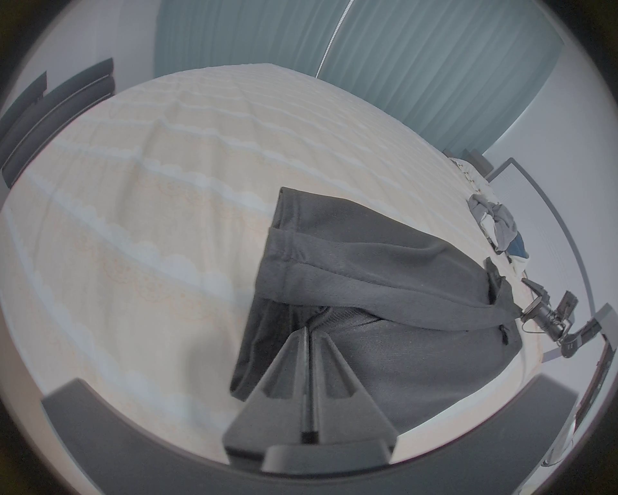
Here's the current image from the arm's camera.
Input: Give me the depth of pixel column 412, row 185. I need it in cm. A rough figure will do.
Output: 28 centimeters
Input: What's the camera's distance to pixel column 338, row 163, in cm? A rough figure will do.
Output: 22 centimeters
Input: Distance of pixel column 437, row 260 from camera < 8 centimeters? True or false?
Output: false
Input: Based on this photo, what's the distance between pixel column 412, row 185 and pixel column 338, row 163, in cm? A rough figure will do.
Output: 17 centimeters
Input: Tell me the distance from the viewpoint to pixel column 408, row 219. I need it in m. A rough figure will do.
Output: 0.21 meters
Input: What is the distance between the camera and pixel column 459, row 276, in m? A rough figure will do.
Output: 0.17 meters
